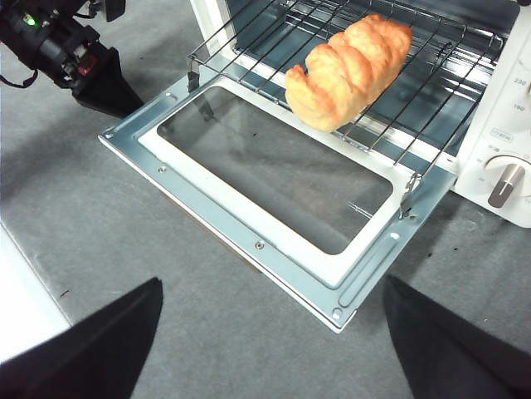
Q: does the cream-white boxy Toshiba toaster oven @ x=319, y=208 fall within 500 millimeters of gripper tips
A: yes
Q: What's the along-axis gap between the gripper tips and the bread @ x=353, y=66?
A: 18.0 centimeters
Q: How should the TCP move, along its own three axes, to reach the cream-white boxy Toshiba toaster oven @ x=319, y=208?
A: right by 4.5 centimeters, down by 6.7 centimeters and forward by 22.7 centimeters
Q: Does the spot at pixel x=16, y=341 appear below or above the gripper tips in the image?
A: below
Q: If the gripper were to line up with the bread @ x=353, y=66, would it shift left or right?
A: right
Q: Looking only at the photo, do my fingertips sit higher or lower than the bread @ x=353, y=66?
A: lower
